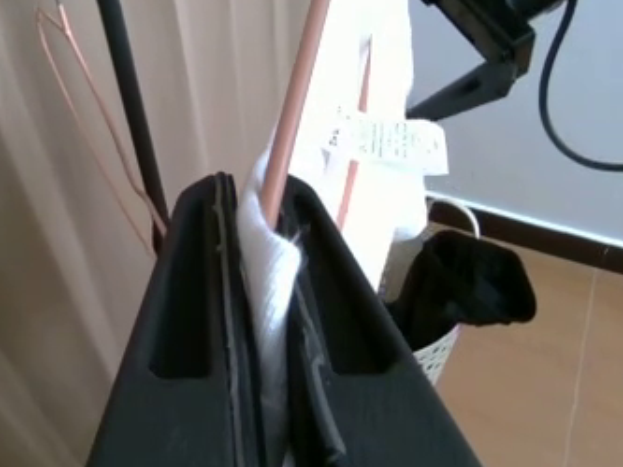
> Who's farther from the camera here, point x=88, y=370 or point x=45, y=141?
Point x=88, y=370
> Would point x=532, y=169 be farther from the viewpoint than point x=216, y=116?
Yes
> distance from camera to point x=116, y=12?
0.493 m
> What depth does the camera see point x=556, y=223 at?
1.736 m
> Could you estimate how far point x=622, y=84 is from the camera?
1.422 m
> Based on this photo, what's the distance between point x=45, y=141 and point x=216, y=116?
0.450 m
